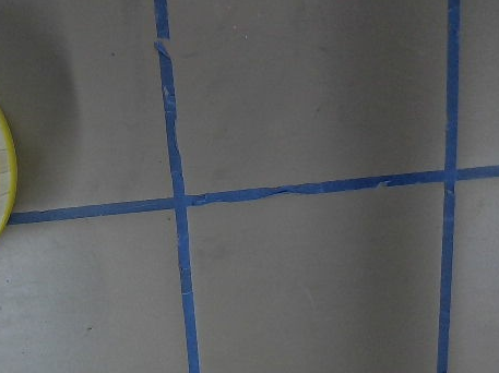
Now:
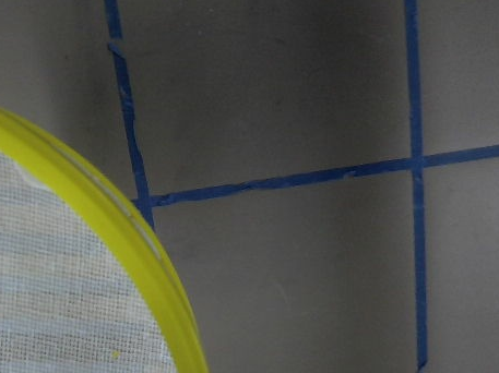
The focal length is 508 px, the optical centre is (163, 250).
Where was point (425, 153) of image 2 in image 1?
[458, 166]
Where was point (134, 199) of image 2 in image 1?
[170, 197]
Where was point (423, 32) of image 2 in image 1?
[464, 48]
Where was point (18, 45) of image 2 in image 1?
[65, 39]
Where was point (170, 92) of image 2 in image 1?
[213, 93]
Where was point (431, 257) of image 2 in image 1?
[458, 270]
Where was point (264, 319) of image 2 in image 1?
[290, 322]
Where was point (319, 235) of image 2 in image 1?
[349, 242]
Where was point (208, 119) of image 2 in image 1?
[248, 122]
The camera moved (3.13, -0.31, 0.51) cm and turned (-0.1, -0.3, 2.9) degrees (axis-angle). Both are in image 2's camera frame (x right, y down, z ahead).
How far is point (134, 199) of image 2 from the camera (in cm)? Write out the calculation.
Match in image 1: (170, 197)
Lens distortion: small
Without the rotation = (170, 197) rotated by (0.1, 0.3, -2.9) degrees = (170, 196)
Parallax in x = 170 - 134 = 36 px
Pixels from centre = 170 - 163 = 7 px
Depth = (focal length * move right - pixels from centre * move ahead) / parallax = (508 * 3.13 - 7 * 0.51) / 36 = (1590.04 - 3.57) / 36 = 1586.47 / 36 = 44.1 cm
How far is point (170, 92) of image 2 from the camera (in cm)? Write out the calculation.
Match in image 1: (213, 93)
Lens distortion: small
Without the rotation = (213, 93) rotated by (0.1, 0.3, -2.9) degrees = (208, 90)
Parallax in x = 208 - 170 = 38 px
Pixels from centre = 208 - 163 = 45 px
Depth = (focal length * move right - pixels from centre * move ahead) / parallax = (508 * 3.13 - 45 * 0.51) / 38 = (1590.04 - 22.95) / 38 = 1567.09 / 38 = 41.2 cm
